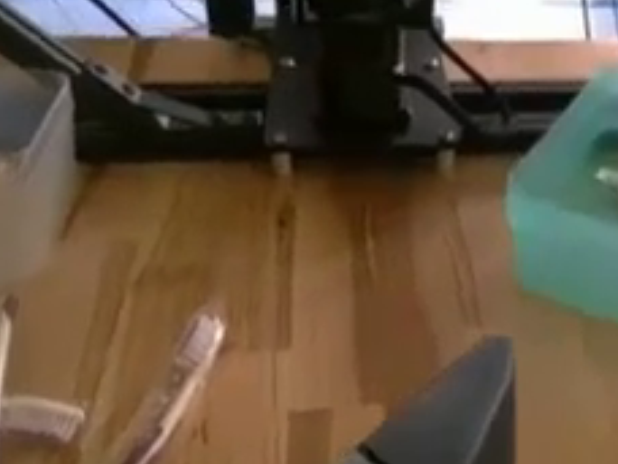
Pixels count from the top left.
Input: What margin of depth does point (464,101) have over point (196,367) (metres)?
Output: 0.165
Input: how far between point (126,438) and point (605,20)
[metres]
Output: 2.635
Input: Could you check if point (605,20) is closer to the camera than 1 meter? Write 1 for yes and 0 for no.
Output: 0
Input: I want to know how far point (323,82) is from the camera. [metres]
Output: 0.578
